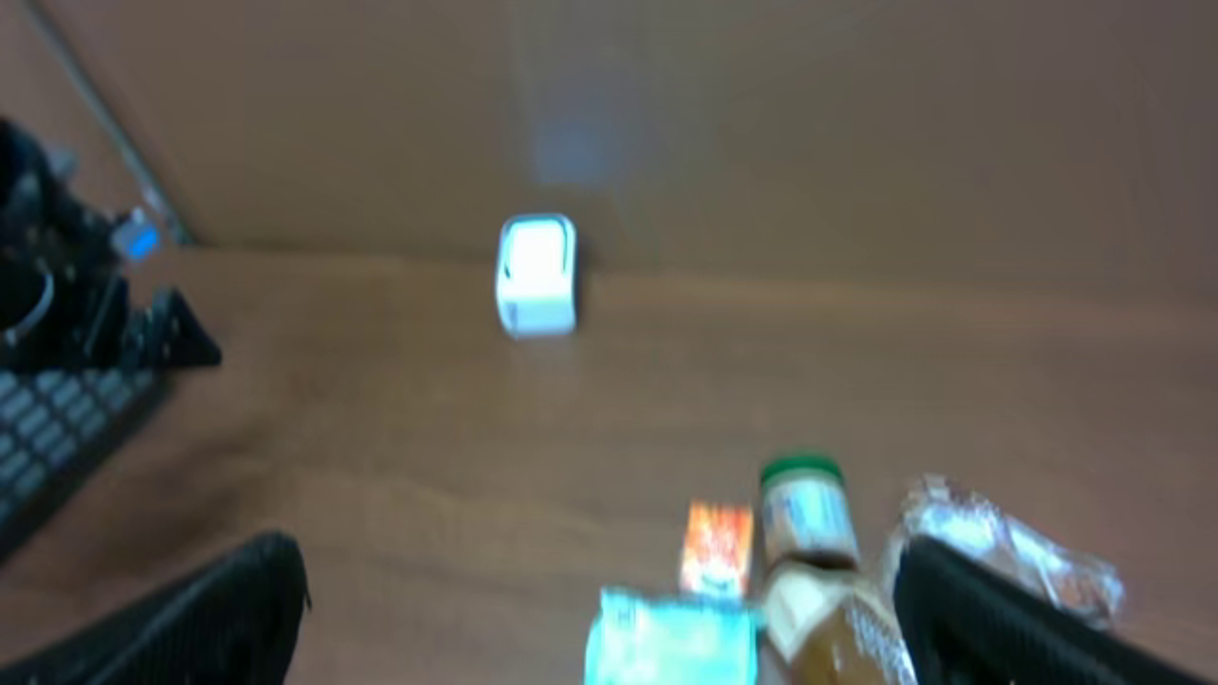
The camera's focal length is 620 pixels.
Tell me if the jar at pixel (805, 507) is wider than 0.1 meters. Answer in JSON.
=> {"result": false}
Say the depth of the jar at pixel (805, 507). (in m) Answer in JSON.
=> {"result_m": 0.448}
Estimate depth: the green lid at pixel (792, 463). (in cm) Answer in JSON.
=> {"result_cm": 48.2}
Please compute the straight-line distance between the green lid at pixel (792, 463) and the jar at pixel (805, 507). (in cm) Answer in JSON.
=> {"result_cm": 4.2}
